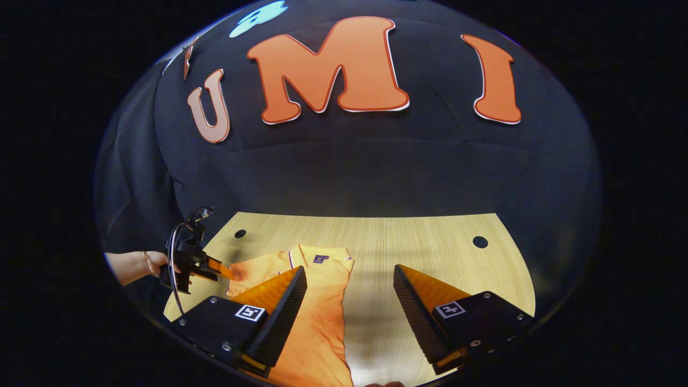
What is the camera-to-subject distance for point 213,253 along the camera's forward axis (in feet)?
1.548

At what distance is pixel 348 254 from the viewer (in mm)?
435

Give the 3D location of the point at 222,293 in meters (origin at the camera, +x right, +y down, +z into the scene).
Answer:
(-0.344, 0.302, 0.318)

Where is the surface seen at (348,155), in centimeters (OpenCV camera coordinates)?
(0.7, -12.2, 41.7)

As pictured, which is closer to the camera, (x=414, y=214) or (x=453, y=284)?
(x=453, y=284)

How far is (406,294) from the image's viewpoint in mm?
99

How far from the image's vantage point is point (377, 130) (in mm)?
353

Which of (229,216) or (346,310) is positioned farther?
(229,216)

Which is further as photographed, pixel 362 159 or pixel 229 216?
pixel 229 216

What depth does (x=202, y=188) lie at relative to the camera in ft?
1.701

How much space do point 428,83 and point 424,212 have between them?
428 mm

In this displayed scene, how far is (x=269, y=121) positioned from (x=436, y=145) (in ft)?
1.371

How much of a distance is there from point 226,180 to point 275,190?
0.773 ft

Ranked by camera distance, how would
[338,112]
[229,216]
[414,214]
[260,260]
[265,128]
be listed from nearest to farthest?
1. [338,112]
2. [265,128]
3. [260,260]
4. [414,214]
5. [229,216]

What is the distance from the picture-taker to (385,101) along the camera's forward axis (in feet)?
0.976

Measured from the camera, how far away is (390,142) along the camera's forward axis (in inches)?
14.56

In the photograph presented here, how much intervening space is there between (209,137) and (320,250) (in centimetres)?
57.2

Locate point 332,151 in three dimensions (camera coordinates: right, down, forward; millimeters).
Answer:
(-32, -133, 415)

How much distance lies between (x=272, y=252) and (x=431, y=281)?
0.486 metres

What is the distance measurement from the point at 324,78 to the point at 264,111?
179 mm

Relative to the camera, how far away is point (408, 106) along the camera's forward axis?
29.7 cm

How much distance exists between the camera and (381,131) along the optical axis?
0.354m

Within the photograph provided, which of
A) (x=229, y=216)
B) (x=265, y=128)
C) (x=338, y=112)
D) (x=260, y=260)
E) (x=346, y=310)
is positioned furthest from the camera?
(x=229, y=216)
